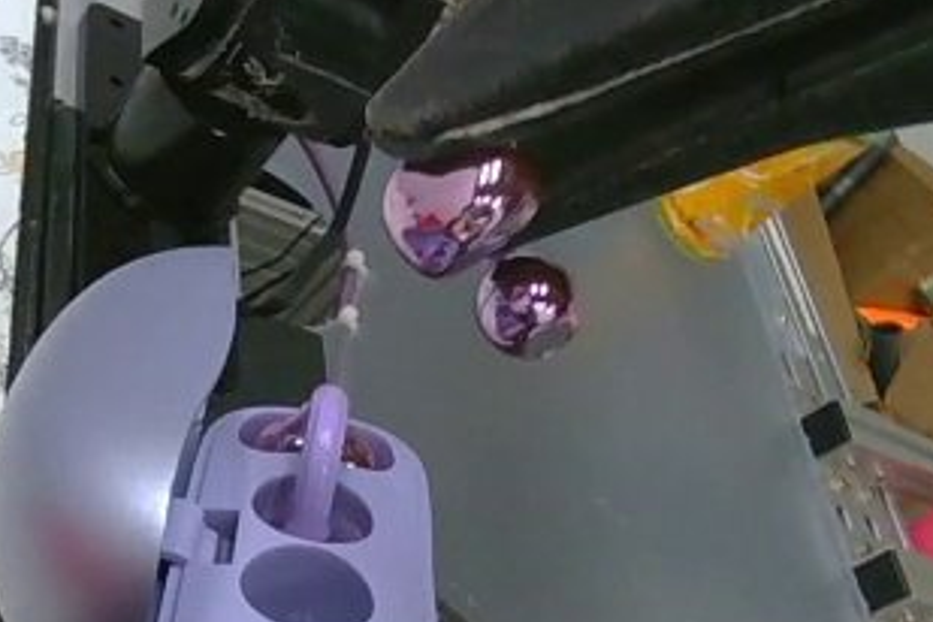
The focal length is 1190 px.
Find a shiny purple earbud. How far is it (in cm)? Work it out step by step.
Location: (460, 218)
Edge pixels: (388, 225), (535, 206)
Size in pixels = sqrt((535 - 388)^2 + (225 - 206)^2) = 148 px
Actual size: about 1.6 cm
Depth = focal length * actual size / size in pixels = 1190 * 1.6 / 148 = 12.9 cm
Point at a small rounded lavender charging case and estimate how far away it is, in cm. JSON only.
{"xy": [218, 584], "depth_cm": 11.2}
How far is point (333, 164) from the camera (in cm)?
59.4
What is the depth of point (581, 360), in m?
0.637
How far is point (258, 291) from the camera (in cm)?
51.3
